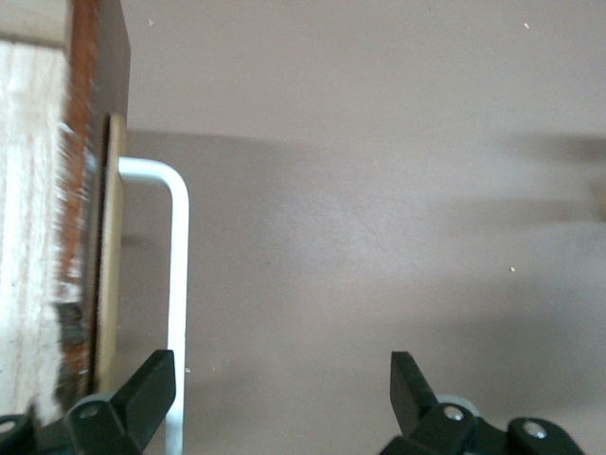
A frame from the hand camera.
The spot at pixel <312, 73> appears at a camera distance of 339 mm.
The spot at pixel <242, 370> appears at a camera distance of 293 mm.
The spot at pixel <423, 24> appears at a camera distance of 373 mm.
